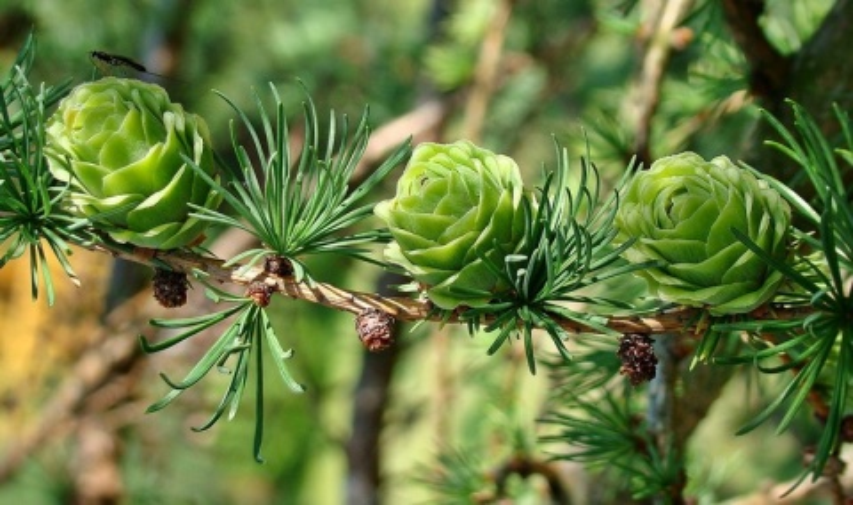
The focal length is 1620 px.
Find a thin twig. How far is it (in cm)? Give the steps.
Pixel: (402, 304)
Endpoints: (98, 251), (802, 315)
Size in the image = sqrt((802 - 98)^2 + (315 - 251)^2) = 707 px
True size ≈ 10.7 cm
Distance from the camera = focal length * true size / size in the image = 1620 * 10.7 / 707 = 24.5 cm
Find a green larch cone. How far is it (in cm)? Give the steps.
Pixel: (704, 233)
Endpoints: (633, 180), (777, 285)
Size in the image = sqrt((777 - 633)^2 + (285 - 180)^2) = 178 px
True size ≈ 2.6 cm
Distance from the camera = focal length * true size / size in the image = 1620 * 2.6 / 178 = 23.7 cm
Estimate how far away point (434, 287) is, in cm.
23.8
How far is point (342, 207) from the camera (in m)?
0.25
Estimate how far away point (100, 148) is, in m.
0.24
